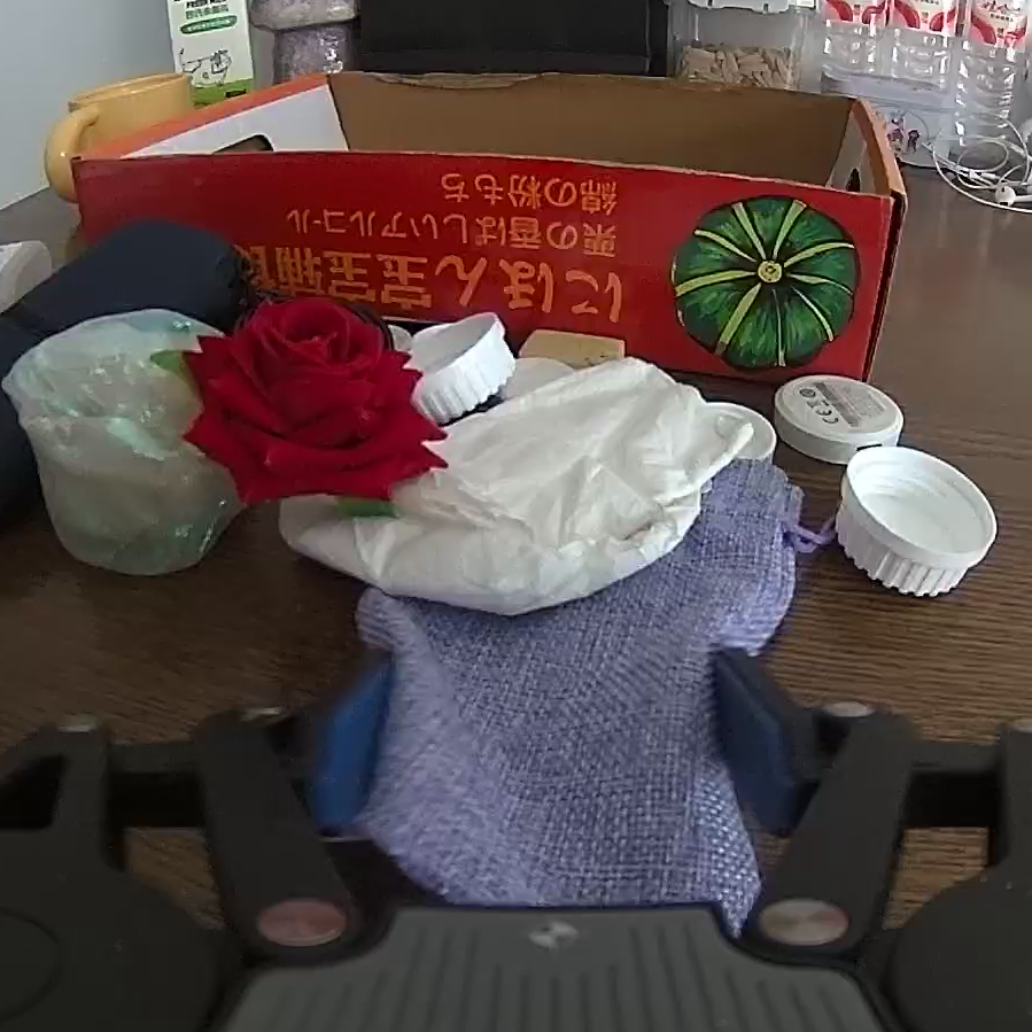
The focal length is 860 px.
Going sideways from the left border of the picture to the red fabric rose seen at (x=309, y=395), would the path cross the purple knit pouch's horizontal position? Answer in JSON.
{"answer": "no"}
Ranked by vertical place in the image, with rank 1 nearest the top edge, which of the red fabric rose seen at (x=309, y=395) or the purple knit pouch has the lower-numbered rank? Answer in JSON.
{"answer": "the red fabric rose"}
Putting the red fabric rose seen at (x=309, y=395) and the purple knit pouch in a lunchbox without changing their sideways order in the image, on which side does the purple knit pouch end up: right or left? Answer in JSON.
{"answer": "right"}
Would turning the camera left swing it away from or toward the red cardboard box seen at (x=723, y=230)? Answer in JSON.
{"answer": "away from"}
